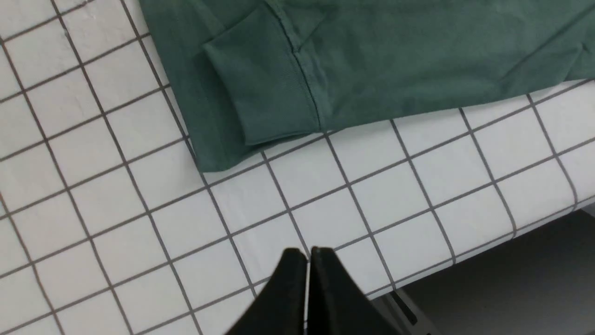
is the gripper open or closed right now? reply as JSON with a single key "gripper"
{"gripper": "closed"}
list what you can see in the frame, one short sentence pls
A folded dark green cloth, a white surface with a dark grid, a dark area past its edge, and black gripper fingers.
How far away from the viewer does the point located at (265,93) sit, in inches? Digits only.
12.0
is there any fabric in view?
Yes, there is.
